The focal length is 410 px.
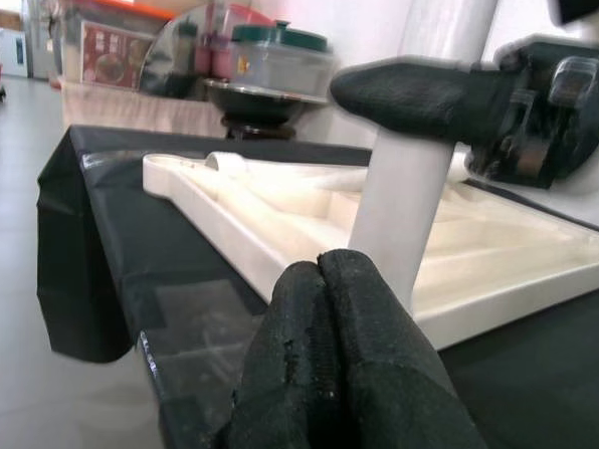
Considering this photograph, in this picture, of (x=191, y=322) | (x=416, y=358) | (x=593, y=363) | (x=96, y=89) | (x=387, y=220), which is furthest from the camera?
(x=96, y=89)

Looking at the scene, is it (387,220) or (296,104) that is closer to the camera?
(387,220)

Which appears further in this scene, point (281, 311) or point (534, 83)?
point (534, 83)

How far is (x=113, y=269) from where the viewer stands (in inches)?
11.51

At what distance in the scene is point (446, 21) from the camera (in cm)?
15.4

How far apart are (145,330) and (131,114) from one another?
109.3 cm

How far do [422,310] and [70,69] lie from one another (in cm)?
121.7

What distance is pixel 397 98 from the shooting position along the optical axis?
0.15 metres

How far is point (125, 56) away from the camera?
3.735ft

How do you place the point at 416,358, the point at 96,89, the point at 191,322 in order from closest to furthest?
1. the point at 416,358
2. the point at 191,322
3. the point at 96,89

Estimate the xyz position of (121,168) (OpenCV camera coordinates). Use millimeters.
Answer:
(-208, -66, 471)

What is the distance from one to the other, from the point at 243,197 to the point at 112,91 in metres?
0.97

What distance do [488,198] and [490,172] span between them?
0.43 metres

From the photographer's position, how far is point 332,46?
3.953 ft

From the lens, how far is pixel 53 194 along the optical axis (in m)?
0.67

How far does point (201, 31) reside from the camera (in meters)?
1.29

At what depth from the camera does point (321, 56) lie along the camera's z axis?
1.15m

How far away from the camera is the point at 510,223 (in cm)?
44.4

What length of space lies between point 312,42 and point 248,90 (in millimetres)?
226

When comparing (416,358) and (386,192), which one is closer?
(416,358)

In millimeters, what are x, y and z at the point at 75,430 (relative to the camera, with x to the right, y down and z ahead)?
(-442, 408, 787)

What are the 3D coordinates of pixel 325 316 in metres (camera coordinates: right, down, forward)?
(0.005, 0.016, 0.071)

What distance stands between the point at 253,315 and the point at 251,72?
99.2 centimetres
